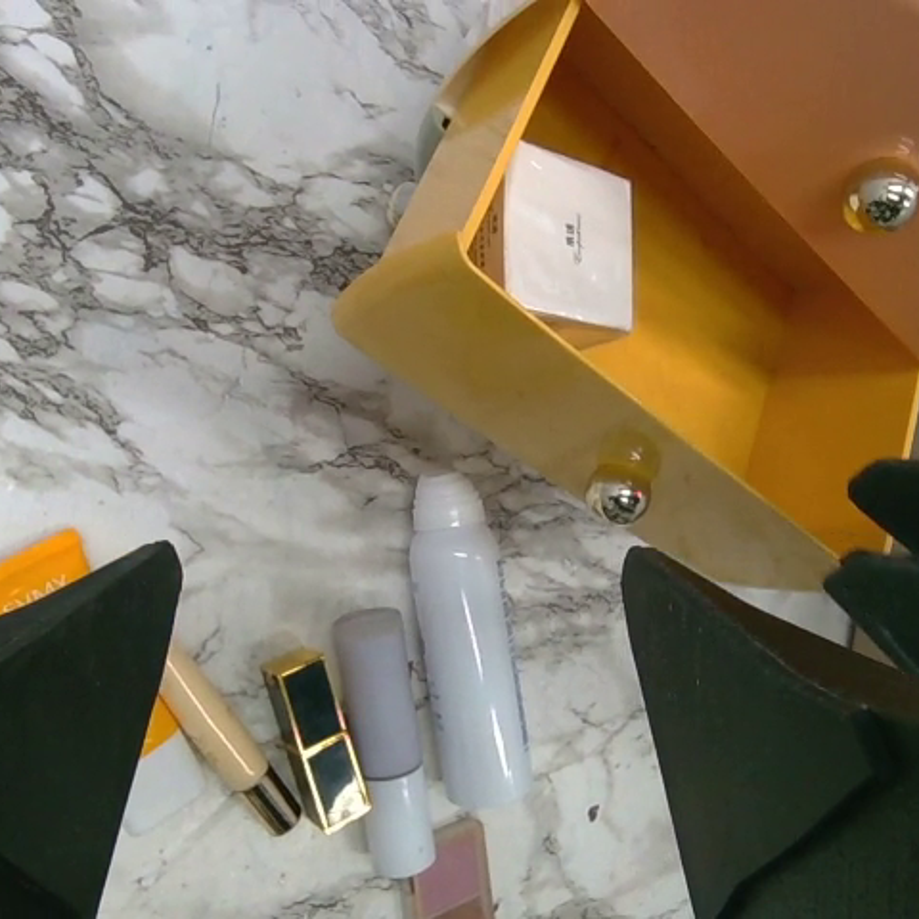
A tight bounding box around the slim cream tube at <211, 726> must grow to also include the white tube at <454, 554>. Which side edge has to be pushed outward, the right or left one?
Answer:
right
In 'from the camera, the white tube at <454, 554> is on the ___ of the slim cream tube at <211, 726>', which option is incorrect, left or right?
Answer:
left
